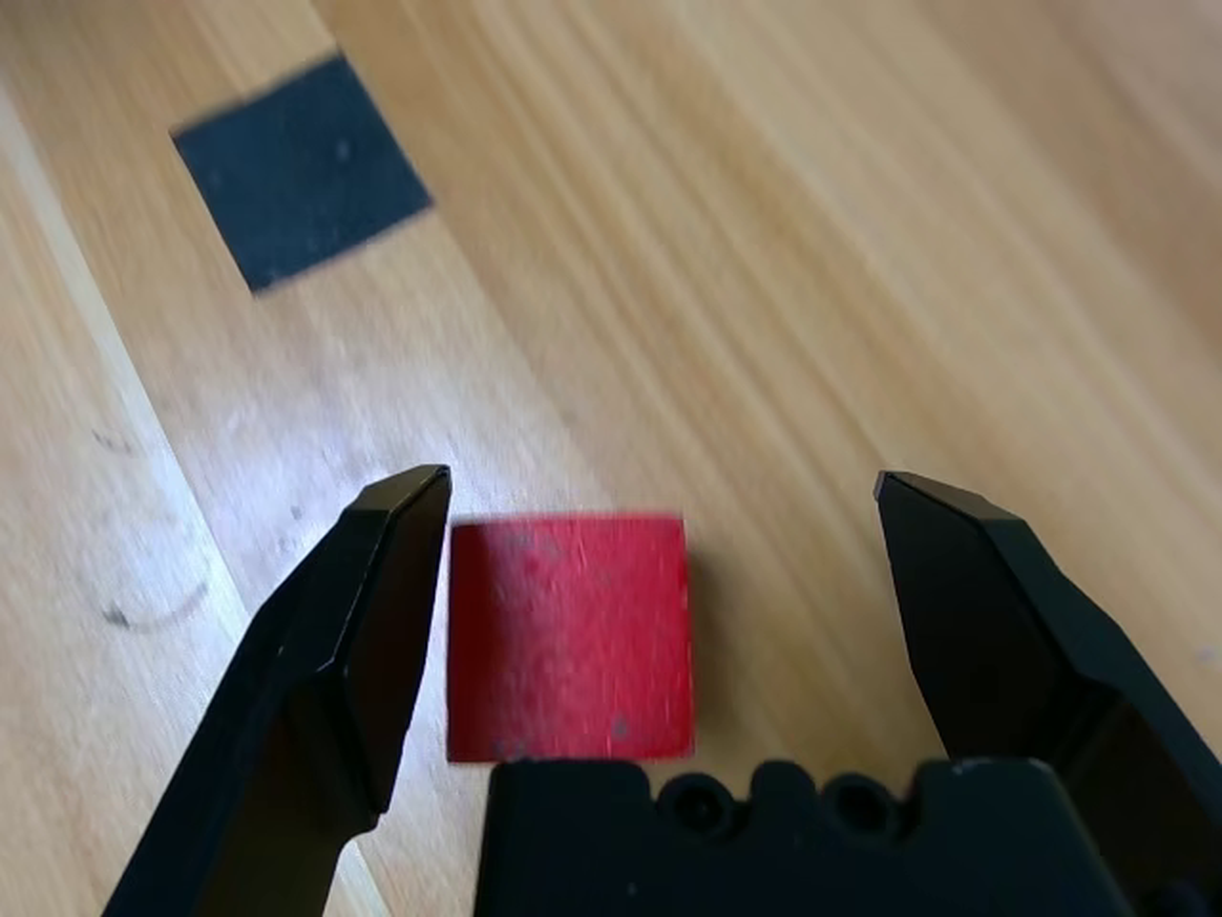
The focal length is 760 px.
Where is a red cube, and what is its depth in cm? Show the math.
Position in the image: (571, 639)
Edge pixels: (449, 639), (691, 634)
Apparent span = √((691 − 449)² + (639 − 634)²) = 242 px
Physical span ≈ 3.9 cm
Distance = focal length × physical span / apparent span = 760 × 3.9 / 242 = 12.2 cm
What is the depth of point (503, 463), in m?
0.17
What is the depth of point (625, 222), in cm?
18.4
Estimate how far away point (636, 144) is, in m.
0.19
